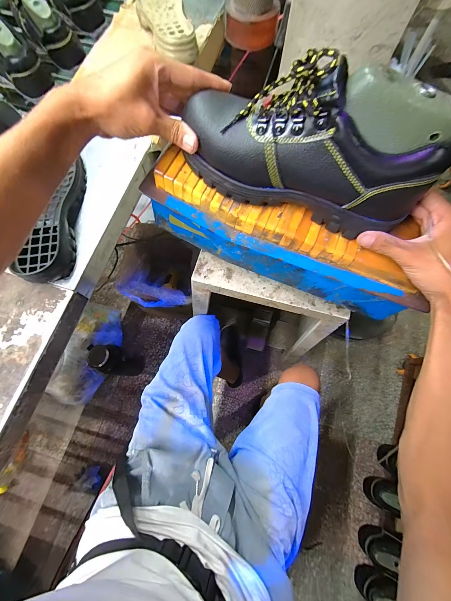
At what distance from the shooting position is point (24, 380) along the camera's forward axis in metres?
0.365

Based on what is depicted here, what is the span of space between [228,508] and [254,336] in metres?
0.681

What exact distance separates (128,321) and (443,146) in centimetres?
112.0

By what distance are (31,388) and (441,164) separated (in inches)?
22.38

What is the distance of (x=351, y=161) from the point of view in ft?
0.794

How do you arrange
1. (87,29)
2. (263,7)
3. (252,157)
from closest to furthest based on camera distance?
(263,7) → (252,157) → (87,29)

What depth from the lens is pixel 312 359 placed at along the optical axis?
1058mm

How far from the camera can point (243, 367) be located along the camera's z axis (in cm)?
105.5

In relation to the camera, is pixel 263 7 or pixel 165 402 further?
pixel 165 402

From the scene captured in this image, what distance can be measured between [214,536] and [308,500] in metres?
0.199

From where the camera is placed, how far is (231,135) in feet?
0.867

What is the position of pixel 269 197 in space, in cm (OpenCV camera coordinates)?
(5.3, -12.7, 30.8)

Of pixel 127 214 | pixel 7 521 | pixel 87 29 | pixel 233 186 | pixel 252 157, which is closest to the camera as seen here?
pixel 252 157

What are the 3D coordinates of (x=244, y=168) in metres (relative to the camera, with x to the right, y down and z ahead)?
(0.022, -0.150, 0.284)

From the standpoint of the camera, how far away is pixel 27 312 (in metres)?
0.398

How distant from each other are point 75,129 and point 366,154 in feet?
0.924

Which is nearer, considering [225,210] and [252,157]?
[252,157]

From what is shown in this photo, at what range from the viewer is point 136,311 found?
1126 millimetres

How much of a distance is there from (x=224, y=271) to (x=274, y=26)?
32.3cm

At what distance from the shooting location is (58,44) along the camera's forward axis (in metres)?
0.566

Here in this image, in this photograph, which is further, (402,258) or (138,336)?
(138,336)

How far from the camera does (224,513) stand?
1.360ft

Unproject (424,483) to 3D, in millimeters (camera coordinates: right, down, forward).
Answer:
(200, 184, 252)
